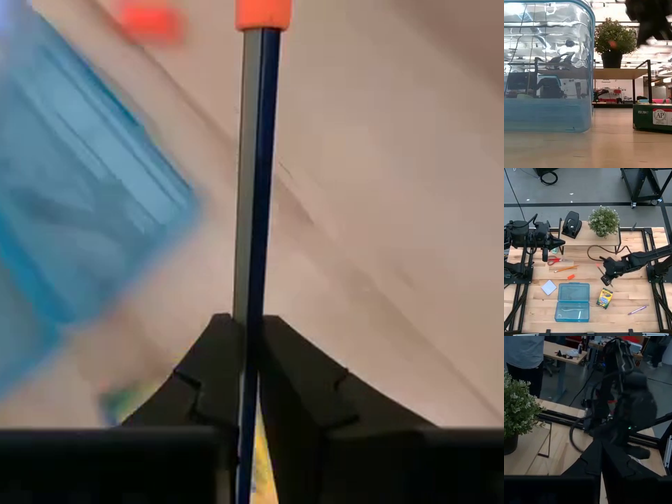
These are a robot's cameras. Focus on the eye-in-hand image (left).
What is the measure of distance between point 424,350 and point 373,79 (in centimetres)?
15.2

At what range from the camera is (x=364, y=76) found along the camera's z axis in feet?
0.867

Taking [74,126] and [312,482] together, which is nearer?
[312,482]

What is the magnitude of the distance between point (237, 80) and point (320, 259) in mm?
123

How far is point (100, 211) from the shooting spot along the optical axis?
305 millimetres

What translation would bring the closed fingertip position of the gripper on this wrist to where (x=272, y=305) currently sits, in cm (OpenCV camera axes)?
(1.2, 1.3, 16.2)

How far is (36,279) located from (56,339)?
0.047 metres

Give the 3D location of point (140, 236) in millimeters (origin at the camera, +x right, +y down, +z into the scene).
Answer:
(-74, -11, 296)

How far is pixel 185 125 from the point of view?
0.292 meters

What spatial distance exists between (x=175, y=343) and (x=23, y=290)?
129mm

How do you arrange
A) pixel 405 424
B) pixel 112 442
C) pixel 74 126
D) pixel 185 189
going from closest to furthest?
1. pixel 112 442
2. pixel 405 424
3. pixel 185 189
4. pixel 74 126

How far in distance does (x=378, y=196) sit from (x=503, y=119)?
0.071 m

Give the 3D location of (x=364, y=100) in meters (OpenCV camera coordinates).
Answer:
(0.063, -0.086, 0.264)

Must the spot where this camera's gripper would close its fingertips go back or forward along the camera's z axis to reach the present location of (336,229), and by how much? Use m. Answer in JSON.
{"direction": "forward", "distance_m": 0.155}

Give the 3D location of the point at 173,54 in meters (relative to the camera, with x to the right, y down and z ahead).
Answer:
(-0.052, -0.131, 0.297)

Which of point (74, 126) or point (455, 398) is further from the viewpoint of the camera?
point (74, 126)

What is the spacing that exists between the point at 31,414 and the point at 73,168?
0.181 meters

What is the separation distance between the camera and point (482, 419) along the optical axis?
0.792 ft

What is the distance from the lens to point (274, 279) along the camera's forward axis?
0.892ft

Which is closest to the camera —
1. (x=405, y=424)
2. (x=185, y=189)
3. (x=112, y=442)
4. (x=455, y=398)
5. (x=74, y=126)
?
(x=112, y=442)

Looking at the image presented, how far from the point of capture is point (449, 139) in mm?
252

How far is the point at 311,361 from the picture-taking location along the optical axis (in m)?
0.081

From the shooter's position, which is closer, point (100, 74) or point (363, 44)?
point (363, 44)

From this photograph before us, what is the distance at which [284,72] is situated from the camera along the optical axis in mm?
277

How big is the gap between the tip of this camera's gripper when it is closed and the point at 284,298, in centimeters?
16.2

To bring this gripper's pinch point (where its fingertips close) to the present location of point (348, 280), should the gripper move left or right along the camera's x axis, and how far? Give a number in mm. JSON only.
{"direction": "right", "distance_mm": 53}

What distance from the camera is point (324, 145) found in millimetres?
268
